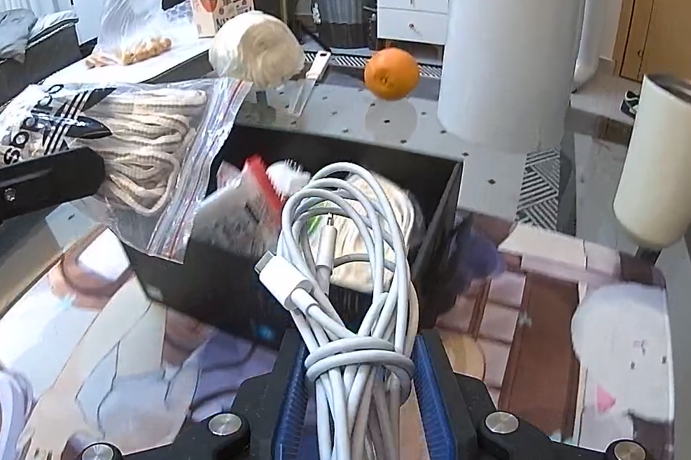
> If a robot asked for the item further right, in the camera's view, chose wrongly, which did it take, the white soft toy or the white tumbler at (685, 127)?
the white soft toy
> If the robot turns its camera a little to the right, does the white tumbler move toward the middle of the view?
yes
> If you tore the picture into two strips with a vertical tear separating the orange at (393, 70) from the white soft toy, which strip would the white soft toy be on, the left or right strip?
left
